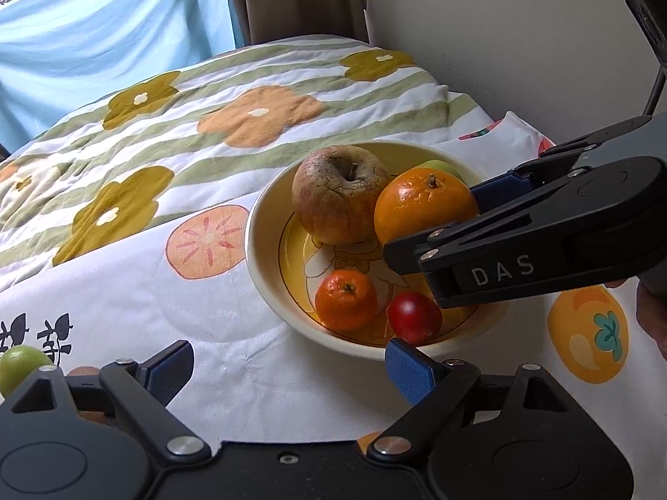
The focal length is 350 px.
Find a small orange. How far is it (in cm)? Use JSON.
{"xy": [346, 294], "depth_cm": 20.0}
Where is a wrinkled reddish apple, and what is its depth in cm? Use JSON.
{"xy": [338, 184], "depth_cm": 21.6}
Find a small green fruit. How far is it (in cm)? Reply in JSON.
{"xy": [22, 360], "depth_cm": 19.8}
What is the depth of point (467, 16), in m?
0.70
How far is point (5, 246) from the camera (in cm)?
66.8
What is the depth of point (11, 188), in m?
0.78
